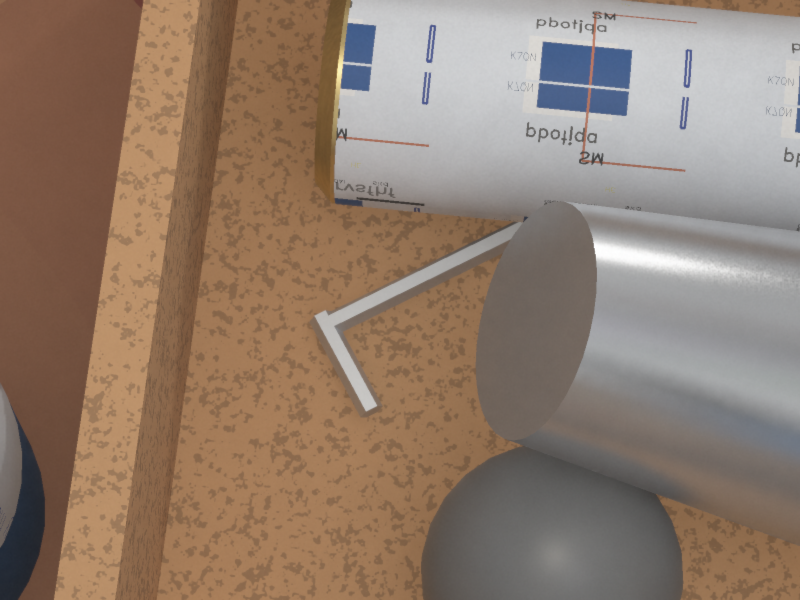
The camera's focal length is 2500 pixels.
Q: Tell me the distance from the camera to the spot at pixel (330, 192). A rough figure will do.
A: Roughly 570 millimetres.
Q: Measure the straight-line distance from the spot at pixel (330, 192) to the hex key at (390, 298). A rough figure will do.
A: Roughly 33 millimetres.
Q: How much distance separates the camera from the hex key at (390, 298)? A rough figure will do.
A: Roughly 589 millimetres.
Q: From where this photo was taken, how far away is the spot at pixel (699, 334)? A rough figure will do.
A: Roughly 495 millimetres.
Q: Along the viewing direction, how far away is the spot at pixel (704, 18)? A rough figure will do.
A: Roughly 564 millimetres.
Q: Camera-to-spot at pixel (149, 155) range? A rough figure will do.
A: Roughly 528 millimetres.
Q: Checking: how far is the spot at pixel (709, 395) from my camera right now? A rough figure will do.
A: Roughly 497 millimetres.
